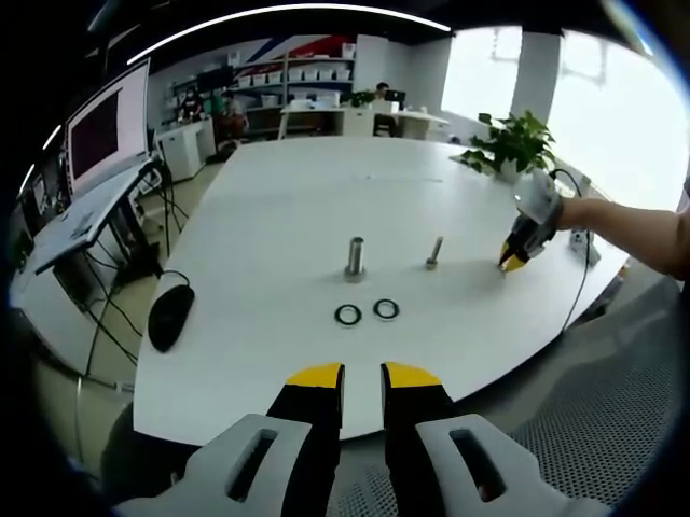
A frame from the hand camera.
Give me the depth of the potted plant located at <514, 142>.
approximately 27.0 in

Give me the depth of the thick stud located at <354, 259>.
approximately 12.5 in

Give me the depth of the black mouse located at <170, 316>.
approximately 9.0 in

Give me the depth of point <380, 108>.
approximately 101.9 in

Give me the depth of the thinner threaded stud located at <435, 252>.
approximately 14.0 in

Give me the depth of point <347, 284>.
approximately 13.2 in

